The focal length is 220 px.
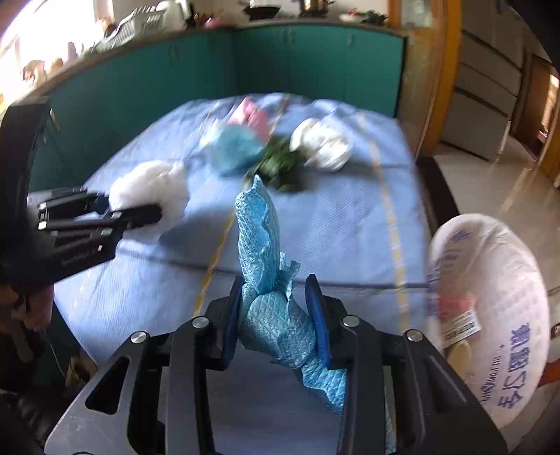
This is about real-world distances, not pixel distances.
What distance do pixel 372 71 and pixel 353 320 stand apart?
172.0 cm

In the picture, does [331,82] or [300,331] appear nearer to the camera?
[300,331]

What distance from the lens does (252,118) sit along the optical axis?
242 mm

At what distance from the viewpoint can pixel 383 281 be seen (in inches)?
6.07

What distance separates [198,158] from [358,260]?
0.805 feet

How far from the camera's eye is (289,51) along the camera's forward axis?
1.188 metres

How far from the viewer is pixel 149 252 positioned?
0.612ft

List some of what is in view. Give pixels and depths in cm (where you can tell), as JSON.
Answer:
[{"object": "light blue quilted cloth", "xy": [261, 245], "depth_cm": 10.9}, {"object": "white tissue", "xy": [151, 189], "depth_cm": 15.3}, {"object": "white bag-lined bin", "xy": [490, 308]}]

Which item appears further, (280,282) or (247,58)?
(247,58)

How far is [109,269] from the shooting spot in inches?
6.89

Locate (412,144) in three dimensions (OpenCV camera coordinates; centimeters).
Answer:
(83.2, -50.9, 106.6)

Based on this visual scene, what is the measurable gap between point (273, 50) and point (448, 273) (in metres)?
1.707

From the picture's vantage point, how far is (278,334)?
0.287 ft

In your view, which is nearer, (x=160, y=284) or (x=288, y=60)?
(x=160, y=284)

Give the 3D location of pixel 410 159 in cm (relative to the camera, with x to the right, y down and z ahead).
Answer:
(19.3, -9.8, 26.0)

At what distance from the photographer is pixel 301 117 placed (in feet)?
1.153

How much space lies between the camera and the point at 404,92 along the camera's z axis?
3.638ft

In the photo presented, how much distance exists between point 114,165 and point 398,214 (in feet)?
1.542
